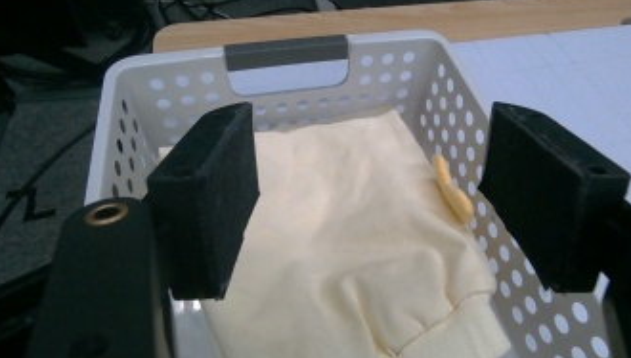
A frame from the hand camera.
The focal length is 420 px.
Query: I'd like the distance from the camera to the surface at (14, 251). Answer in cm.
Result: Around 97.7 cm.
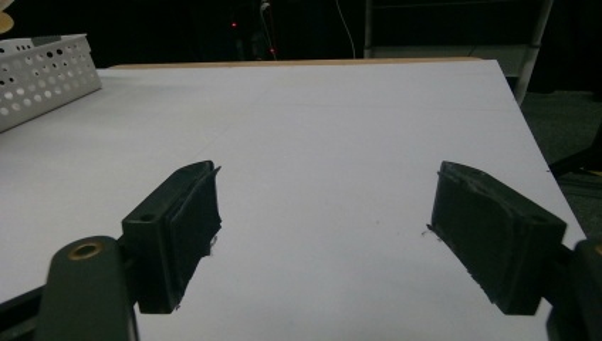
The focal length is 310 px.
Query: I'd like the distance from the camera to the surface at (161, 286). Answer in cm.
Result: Around 6.9 cm.
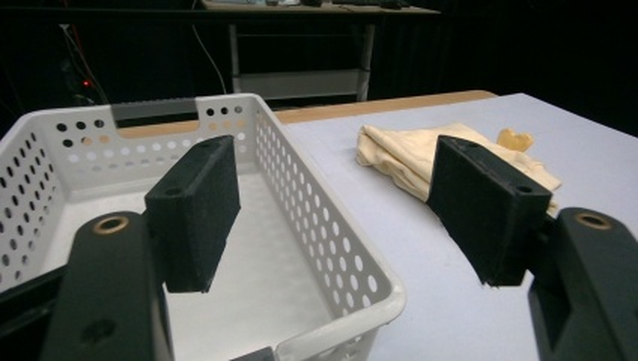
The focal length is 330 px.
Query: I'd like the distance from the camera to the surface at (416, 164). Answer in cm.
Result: Around 32.7 cm.
